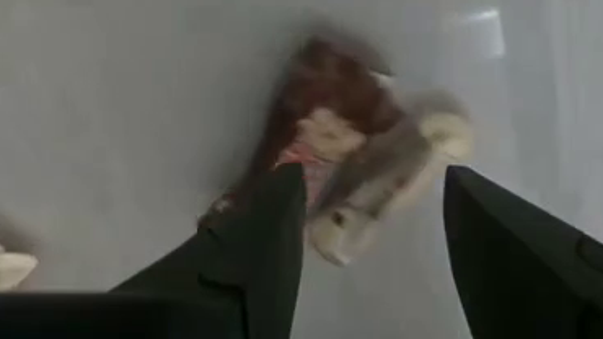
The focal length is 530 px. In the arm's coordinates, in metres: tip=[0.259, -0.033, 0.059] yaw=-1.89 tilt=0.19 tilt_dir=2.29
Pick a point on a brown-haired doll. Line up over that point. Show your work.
Brown-haired doll: pixel (326, 110)
Spot straight below the gripper: (385, 48)
Error right in the picture ≈ -0.016 m
Error up in the picture ≈ -0.012 m
Picture right, in the arm's axes = (cos(yaw), sin(yaw)) = (cos(-1.89), sin(-1.89)) = (-0.314, -0.949)
Picture up, in the arm's axes = (-sin(yaw), cos(yaw)) = (0.949, -0.314)
Move = error right × picture right + error up × picture up = -0.016 × (-0.314, -0.949) + (-0.012) × (0.949, -0.314) = (-0.006, 0.019) m
Goal = tip + move = (0.259, -0.033) + (-0.006, 0.019) = (0.253, -0.014) m
Length of the move = √((-0.006)² + 0.019²) = 0.01992 m
Lined up to begin with (within 0.02 m)? 0.01992 < 0.02, so yes
